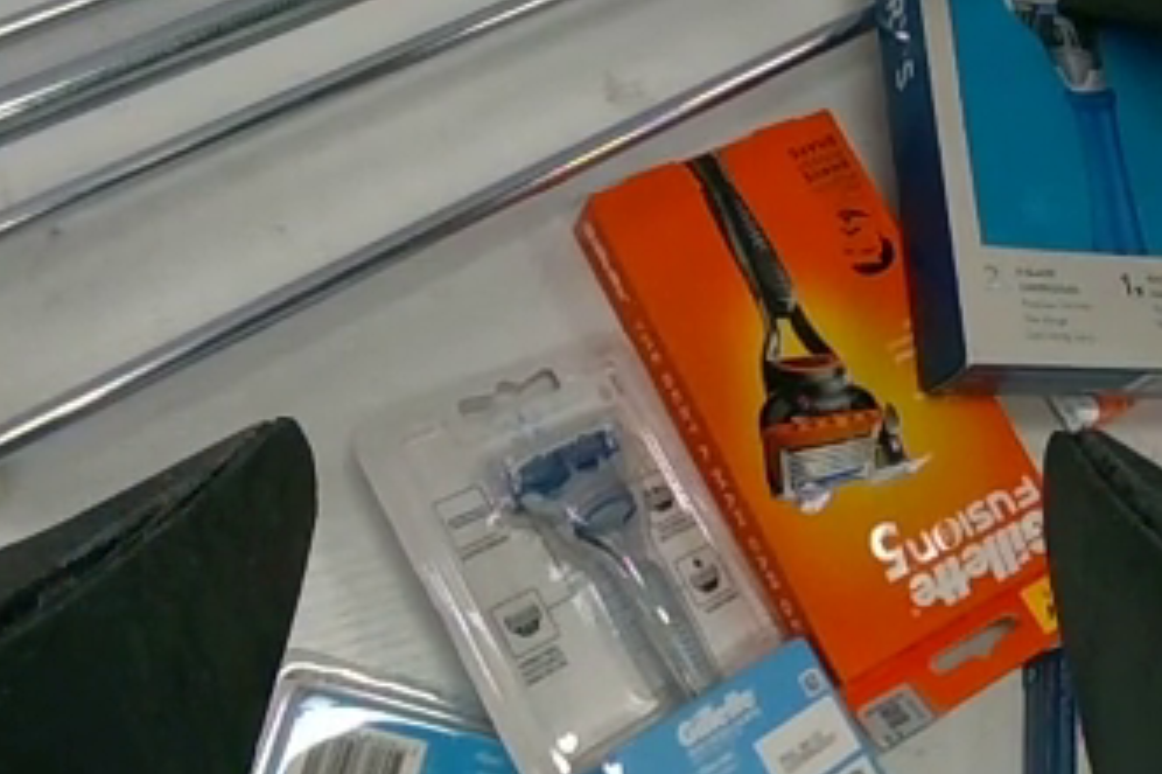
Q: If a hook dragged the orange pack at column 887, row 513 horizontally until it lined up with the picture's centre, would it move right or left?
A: left
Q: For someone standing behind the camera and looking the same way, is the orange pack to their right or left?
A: right
